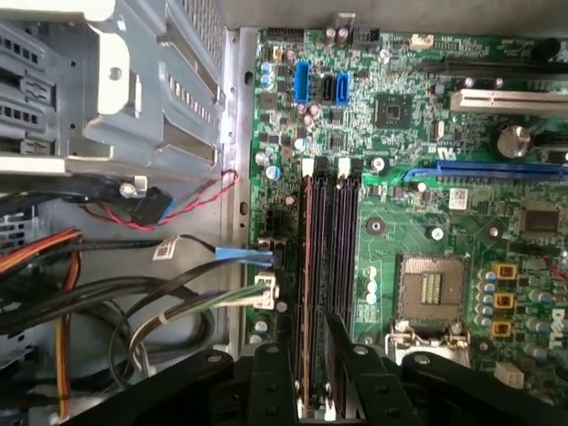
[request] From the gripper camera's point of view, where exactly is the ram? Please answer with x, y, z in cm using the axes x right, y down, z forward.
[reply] [1.5, 2.5, 21.5]
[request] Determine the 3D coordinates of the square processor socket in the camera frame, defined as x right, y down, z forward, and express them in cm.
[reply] [9.4, 5.0, 22.4]
